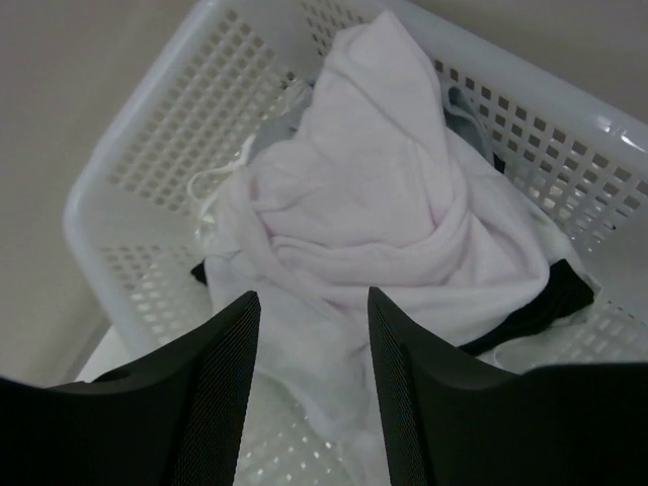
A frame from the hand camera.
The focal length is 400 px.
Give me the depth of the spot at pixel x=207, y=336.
0.100 m
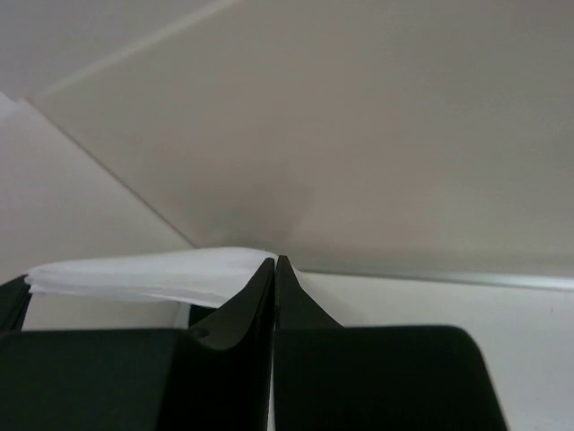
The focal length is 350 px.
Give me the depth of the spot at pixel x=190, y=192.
0.750 m
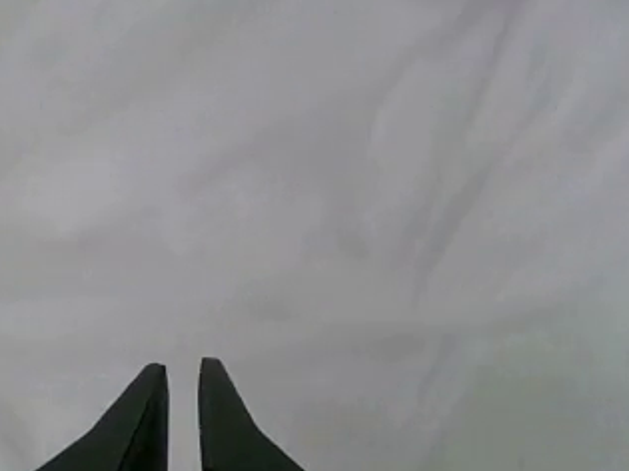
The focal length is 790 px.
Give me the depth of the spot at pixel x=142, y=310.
0.303 m
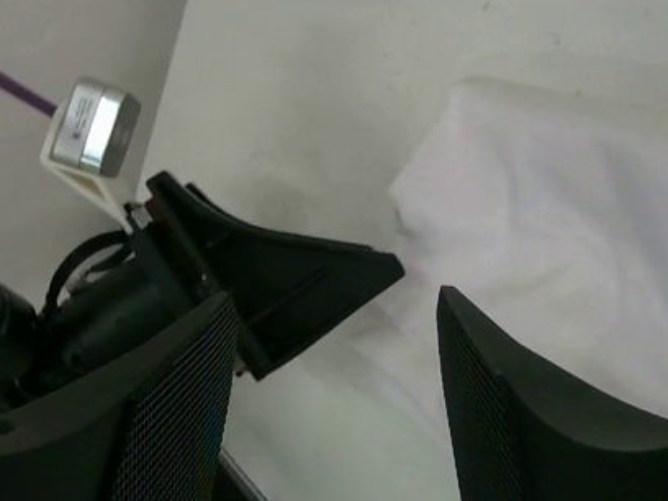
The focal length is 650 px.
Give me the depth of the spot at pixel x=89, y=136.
0.288 m
